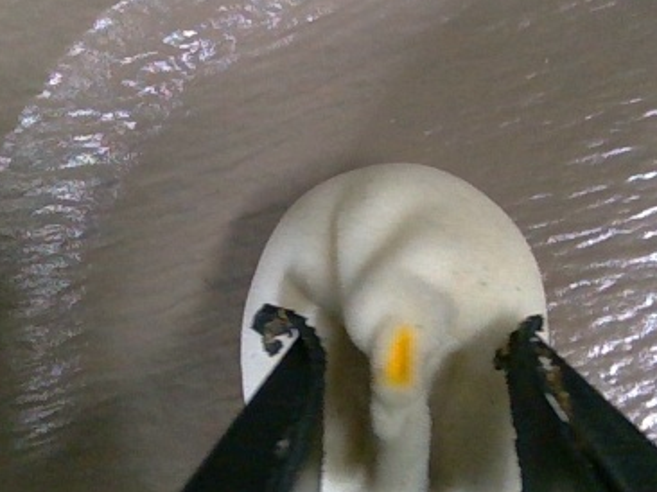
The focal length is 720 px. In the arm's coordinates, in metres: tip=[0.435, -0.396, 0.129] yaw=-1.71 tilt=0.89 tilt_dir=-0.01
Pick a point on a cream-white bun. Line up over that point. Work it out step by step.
Cream-white bun: pixel (413, 277)
Where the gripper would land: (406, 353)
Gap right in the image ≈ 0.002 m
Gap up in the image ≈ 0.008 m
Image right, in the arm's axes = (cos(yaw), sin(yaw)) = (cos(-1.71), sin(-1.71)) = (-0.139, -0.990)
Image up, in the arm's axes = (-sin(yaw), cos(yaw)) = (0.990, -0.139)
Move = gap right · image right + gap up · image up = 0.002 · (-0.139, -0.990) + 0.008 · (0.990, -0.139) = (0.008, -0.003) m
Goal = tip + move = (0.435, -0.396) + (0.008, -0.003) = (0.443, -0.399) m
Distance to move = √(0.008² + (-0.003)²) = 0.009 m
Lined up before the move (within 0.02 m)? 0.009 < 0.02, so yes
